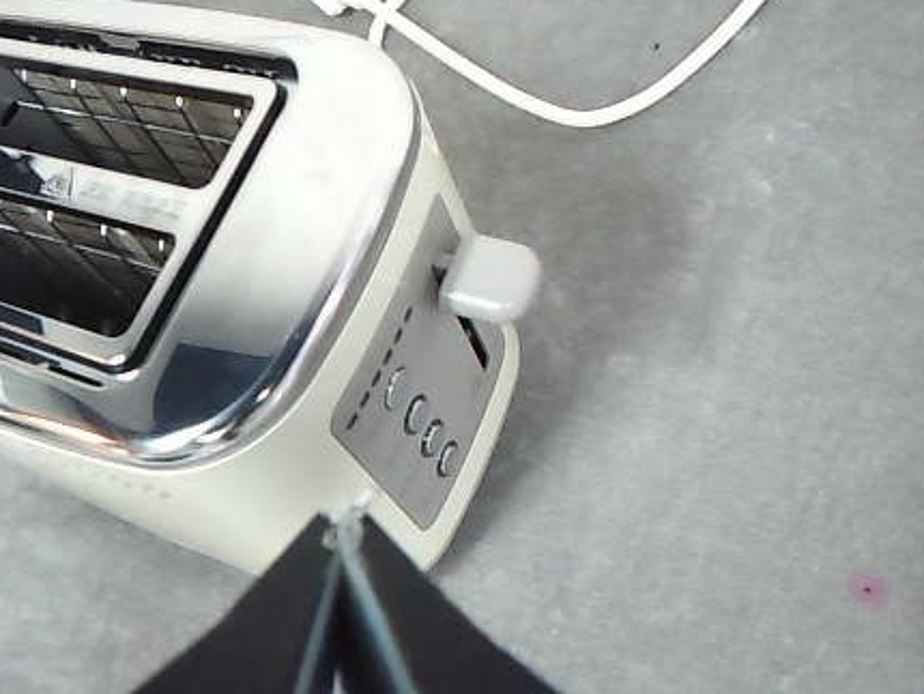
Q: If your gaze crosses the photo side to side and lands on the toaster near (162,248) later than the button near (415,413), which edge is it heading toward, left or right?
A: left
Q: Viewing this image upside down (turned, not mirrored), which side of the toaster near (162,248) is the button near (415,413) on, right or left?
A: left
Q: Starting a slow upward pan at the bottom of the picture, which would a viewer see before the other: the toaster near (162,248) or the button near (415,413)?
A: the button
